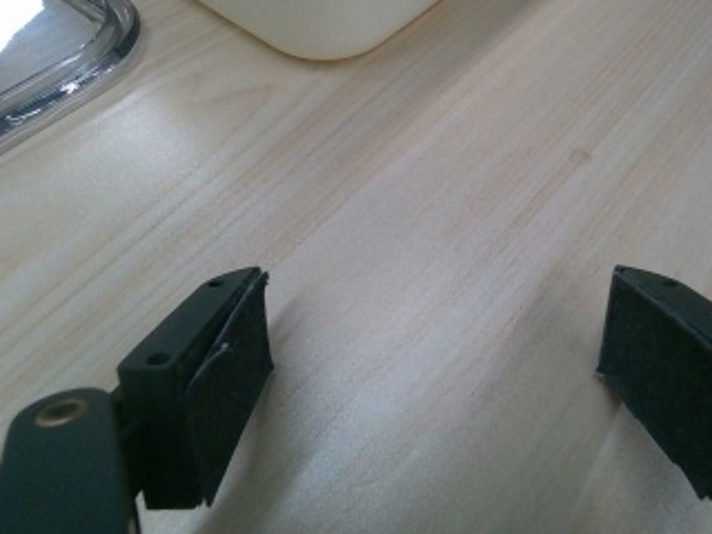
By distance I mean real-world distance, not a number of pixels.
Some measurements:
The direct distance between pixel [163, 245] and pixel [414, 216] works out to 6.4 centimeters.
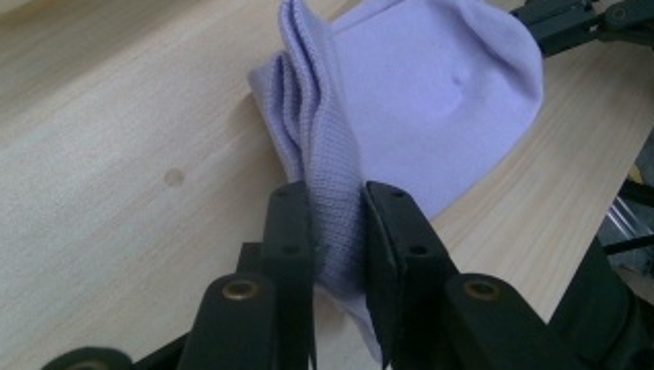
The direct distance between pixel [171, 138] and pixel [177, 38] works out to 3.8 centimeters.
